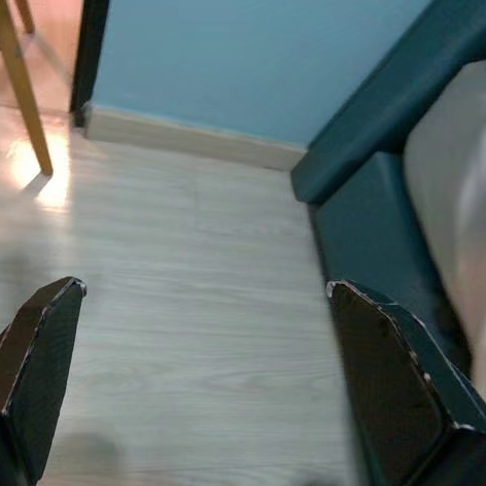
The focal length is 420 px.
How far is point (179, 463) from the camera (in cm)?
59.1
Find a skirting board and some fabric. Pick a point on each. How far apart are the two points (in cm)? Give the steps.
Skirting board: pixel (107, 125), depth ≈ 85.8 cm
Fabric: pixel (457, 148), depth ≈ 56.7 cm
Difference across the image ≈ 53.3 cm
Depth difference = 85.8 − 56.7 = 29.1 cm
Total distance = √(difference across the image² + depth difference²) = √(53.3² + 29.1²) = 60.7 cm
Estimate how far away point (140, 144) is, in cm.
90.0
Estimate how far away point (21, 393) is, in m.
0.070
